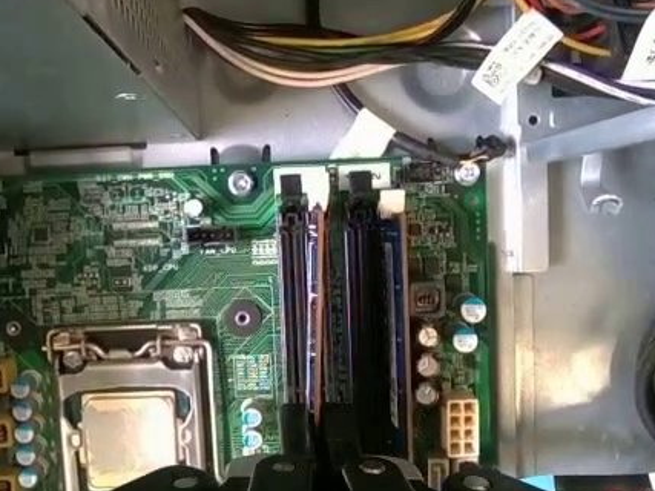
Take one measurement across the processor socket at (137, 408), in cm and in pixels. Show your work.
True size ≈ 4.9 cm
Edge pixels: (60, 419), (211, 399)
Size in the image = √((211 − 60)² + (419 − 399)²) = 152 px
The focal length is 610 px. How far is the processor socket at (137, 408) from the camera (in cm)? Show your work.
Distance = focal length × true size / size in the image = 610 × 4.9 / 152 = 19.7 cm
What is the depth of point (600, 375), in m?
0.216
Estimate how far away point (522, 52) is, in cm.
16.8
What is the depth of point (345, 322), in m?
0.179
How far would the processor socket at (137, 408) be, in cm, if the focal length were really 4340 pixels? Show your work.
Distance = focal length × true size / size in the image = 4340 × 4.9 / 152 = 139.9 cm
